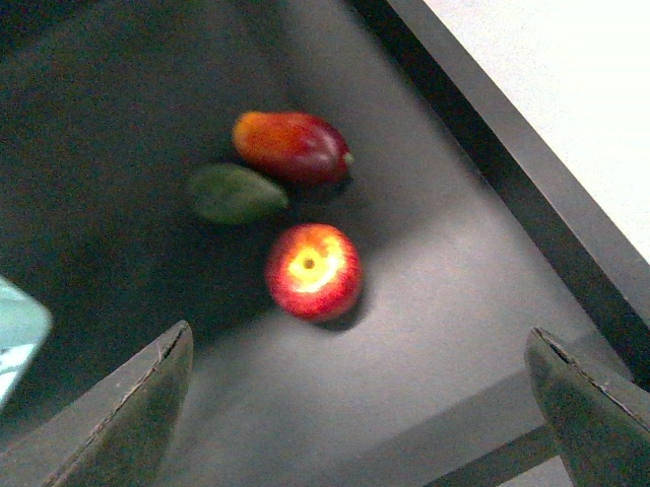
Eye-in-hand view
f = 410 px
The estimated depth of the mango near (290,145) from the camera is 35.1 centimetres.
Relative to my fingers, the apple near (312,271) is on my left.
The depth at the apple near (312,271) is 30.9 centimetres.
Horizontally, the mango near (290,145) is offset from the gripper to the left.
